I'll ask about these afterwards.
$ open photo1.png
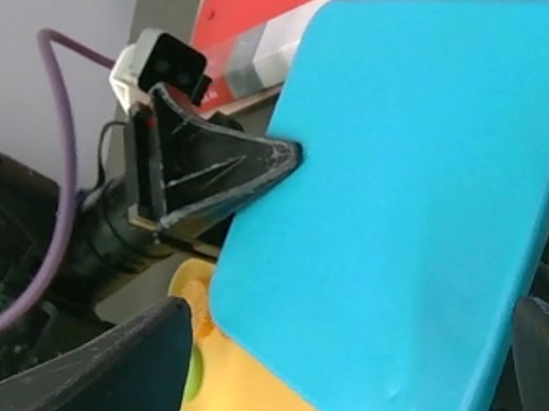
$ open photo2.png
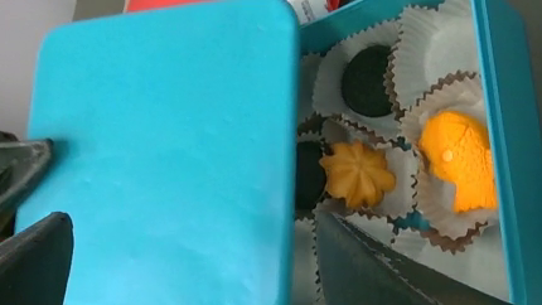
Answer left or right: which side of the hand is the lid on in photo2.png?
left

